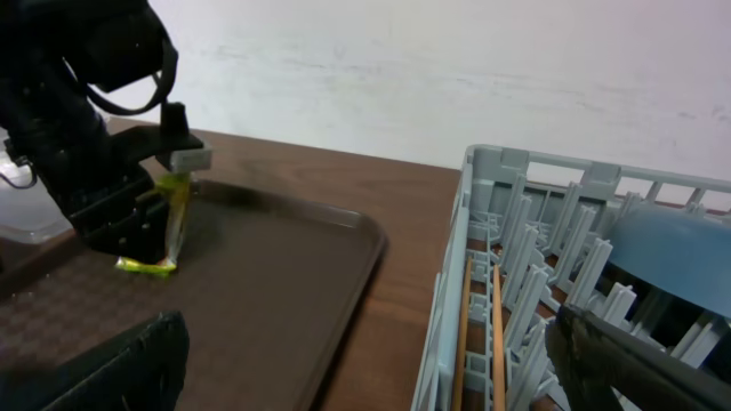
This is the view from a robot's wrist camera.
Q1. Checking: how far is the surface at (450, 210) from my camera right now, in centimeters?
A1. 48.9 centimeters.

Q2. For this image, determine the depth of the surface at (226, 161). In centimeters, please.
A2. 57.8 centimeters.

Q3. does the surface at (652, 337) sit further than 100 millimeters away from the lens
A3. Yes.

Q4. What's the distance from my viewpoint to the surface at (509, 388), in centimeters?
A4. 24.6 centimeters.

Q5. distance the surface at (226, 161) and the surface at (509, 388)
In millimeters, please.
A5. 492 millimeters.

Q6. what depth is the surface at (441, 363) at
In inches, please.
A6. 6.6 inches.

